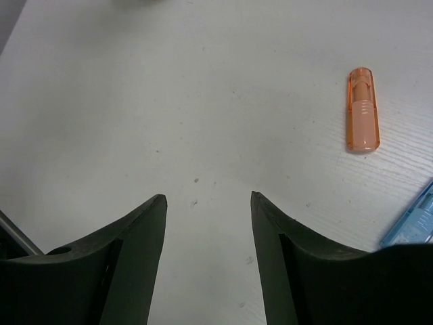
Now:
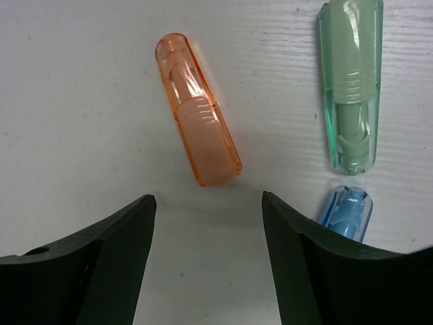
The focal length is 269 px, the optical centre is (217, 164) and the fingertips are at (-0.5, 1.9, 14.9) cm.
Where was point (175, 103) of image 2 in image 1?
[352, 101]
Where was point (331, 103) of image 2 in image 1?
out of view
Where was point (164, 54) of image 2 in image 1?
[355, 76]
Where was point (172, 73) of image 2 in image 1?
[356, 85]
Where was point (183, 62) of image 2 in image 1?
[365, 82]
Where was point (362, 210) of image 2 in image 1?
out of view
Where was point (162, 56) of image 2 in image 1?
[353, 76]
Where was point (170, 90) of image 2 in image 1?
[351, 94]
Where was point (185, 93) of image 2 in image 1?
[360, 97]
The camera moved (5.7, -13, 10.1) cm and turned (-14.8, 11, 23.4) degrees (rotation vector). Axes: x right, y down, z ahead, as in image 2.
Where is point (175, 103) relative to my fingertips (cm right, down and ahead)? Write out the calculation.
Same point in image 1: (352, 101)
Lens distortion: small
Without the rotation = (352, 101) rotated by (14.8, -11, -23.4) degrees = (254, -13)
Parallax in y = -13 - 103 = -116 px
Pixels from centre = -13 - 164 = -177 px
Depth = (focal length × move down - pixels from centre × move ahead) / parallax = (269 × (-13) - (-177) × 10.1) / (-116) = (-3497 - (-1787.7)) / (-116) = -1709.3 / (-116) = 14.7 cm
Right of the camera = (x - centre x) × depth / focal length = (175 - 217) × 14.7 / 269 = -2.3 cm
Down from the camera = (y - centre y) × depth / focal length = (103 - 164) × 14.7 / 269 = -3.3 cm
From the fingertips = (right, down, depth) - fingertips = (-2.3, -3.3, 14.7) - (-0.5, 1.9, 14.9) = (-1.8, -5.2, -0.2) cm
Between the fingers? no
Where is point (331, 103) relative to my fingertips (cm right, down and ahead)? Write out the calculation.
Same point in image 1: out of view, so can't triangulate
Depth by eye ≈ 13.1 cm
Right of the camera = (x - centre x) × depth / focal length = (331 - 217) × 13.1 / 269 = 5.6 cm
Down from the camera = (y - centre y) × depth / focal length = (103 - 164) × 13.1 / 269 = -3.0 cm
From the fingertips = (right, down, depth) - fingertips = (5.6, -3.0, 13.1) - (-0.5, 1.9, 14.9) = (6.1, -4.9, -1.8) cm
Between the fingers? no
